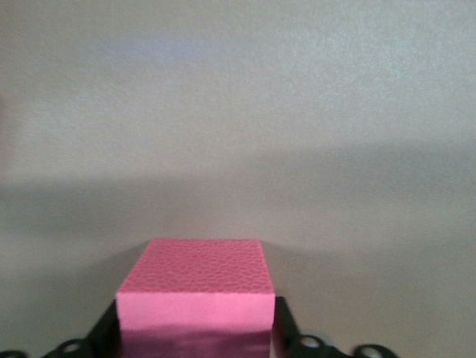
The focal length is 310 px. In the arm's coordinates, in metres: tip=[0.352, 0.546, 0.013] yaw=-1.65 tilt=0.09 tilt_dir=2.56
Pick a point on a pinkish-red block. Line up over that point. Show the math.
Pinkish-red block: at (194, 309)
Going straight down, the gripper lands at: (201, 306)
Error right in the picture ~ 0.003 m
Error up in the picture ~ 0.024 m
Picture right, in the arm's axes = (cos(yaw), sin(yaw)) = (cos(-1.65), sin(-1.65)) = (-0.079, -0.997)
Picture up, in the arm's axes = (-sin(yaw), cos(yaw)) = (0.997, -0.079)
Move = error right * picture right + error up * picture up = 0.003 * (-0.079, -0.997) + 0.024 * (0.997, -0.079) = (0.024, -0.005) m
Target = tip + move = (0.352, 0.546) + (0.024, -0.005) = (0.376, 0.541) m
Length of the move = sqrt(0.024**2 + (-0.005)**2) = 0.025 m
Already lined up (within 0.02 m)? 0.025 >= 0.02, so no
